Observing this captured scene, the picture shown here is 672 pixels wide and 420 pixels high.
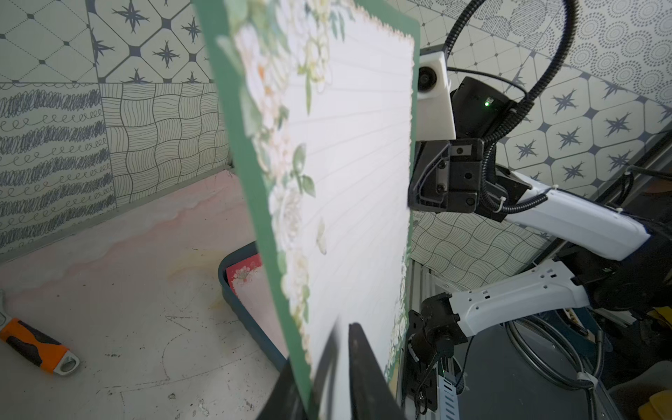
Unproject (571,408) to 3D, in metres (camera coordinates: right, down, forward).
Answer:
(0.572, 0.454, 0.560)

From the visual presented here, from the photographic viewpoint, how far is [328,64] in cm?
7.0

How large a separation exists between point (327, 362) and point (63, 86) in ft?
1.93

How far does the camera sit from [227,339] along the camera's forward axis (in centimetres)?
42.4

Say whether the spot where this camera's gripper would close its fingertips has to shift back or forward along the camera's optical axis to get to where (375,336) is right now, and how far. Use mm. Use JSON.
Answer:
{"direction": "forward", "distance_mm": 48}

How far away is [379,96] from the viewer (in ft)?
0.38

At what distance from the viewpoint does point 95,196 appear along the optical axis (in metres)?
0.51

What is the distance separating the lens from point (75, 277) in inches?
16.28

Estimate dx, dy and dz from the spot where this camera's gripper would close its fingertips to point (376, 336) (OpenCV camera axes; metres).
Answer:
(0.028, 0.026, 0.050)

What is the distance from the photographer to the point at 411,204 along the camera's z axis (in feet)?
0.62

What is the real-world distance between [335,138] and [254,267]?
50.1 centimetres

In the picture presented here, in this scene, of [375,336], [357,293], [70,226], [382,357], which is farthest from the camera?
[70,226]

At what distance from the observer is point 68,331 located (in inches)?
14.00

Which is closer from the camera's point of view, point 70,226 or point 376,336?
point 376,336

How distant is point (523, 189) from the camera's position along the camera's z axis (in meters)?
0.31

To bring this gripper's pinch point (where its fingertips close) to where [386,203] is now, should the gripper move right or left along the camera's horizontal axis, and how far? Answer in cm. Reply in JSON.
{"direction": "right", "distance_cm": 3.4}

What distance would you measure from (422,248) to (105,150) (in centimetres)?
86.1

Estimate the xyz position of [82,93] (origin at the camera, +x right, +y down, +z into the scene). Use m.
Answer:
(-0.441, -0.184, 0.417)

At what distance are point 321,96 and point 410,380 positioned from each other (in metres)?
0.57

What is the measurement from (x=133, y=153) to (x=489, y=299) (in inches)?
31.64

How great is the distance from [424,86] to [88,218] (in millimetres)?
702

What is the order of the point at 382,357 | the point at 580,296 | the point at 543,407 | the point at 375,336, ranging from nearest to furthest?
the point at 375,336, the point at 382,357, the point at 580,296, the point at 543,407

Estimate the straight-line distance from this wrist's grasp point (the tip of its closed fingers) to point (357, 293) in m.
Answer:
0.02

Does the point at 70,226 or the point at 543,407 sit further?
the point at 543,407

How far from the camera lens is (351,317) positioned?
0.344 ft

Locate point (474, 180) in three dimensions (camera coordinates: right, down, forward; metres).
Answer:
(0.143, -0.022, 0.235)

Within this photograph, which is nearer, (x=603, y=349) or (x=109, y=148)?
(x=109, y=148)
